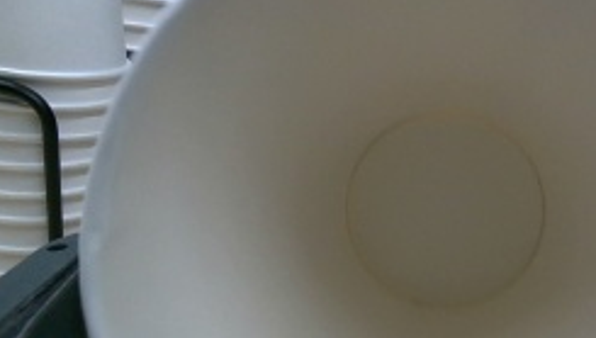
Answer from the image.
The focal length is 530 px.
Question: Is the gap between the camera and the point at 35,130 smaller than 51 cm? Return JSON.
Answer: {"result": true}

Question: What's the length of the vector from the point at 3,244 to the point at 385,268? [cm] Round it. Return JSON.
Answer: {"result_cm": 21}

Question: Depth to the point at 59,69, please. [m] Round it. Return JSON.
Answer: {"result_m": 0.24}

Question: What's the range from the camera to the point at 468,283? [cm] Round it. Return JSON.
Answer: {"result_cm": 12}

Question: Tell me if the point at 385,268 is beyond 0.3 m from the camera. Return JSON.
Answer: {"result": false}

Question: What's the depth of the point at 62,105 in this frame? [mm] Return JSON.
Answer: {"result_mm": 240}

